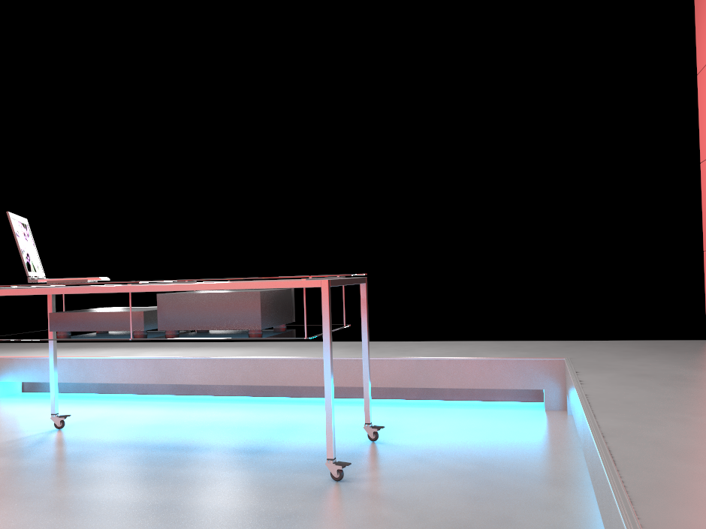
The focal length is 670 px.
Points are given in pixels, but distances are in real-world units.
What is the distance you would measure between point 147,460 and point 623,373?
1.92m

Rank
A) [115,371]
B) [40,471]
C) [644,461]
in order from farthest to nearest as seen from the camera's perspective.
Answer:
[115,371]
[40,471]
[644,461]

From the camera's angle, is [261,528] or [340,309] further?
[340,309]

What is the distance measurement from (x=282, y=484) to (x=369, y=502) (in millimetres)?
347

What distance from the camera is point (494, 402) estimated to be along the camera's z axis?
3445mm

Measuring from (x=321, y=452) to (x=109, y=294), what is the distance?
276 centimetres

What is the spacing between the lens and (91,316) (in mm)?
2641

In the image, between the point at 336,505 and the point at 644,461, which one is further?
the point at 336,505

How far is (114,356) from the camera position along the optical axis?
154 inches

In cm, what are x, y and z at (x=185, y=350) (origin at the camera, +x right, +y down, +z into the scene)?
(-103, 53, 411)

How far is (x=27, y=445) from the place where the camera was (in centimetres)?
284

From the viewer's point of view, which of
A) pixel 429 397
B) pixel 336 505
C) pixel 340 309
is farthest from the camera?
pixel 340 309

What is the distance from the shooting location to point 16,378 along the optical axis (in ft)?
13.2

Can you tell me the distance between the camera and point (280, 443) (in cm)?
275

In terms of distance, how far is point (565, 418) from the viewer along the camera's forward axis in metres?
3.04

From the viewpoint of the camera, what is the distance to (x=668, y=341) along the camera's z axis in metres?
3.75

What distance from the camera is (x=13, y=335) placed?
2.74 meters

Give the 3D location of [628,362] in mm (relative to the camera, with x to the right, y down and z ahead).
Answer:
(1247, 442, 3024)

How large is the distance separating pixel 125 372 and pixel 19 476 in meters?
1.44

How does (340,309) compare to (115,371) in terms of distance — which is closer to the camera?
(115,371)

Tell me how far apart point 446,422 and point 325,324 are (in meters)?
1.09

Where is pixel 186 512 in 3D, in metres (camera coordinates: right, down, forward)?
(-0.49, 0.74, 1.97)

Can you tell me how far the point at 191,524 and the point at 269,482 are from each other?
41 centimetres
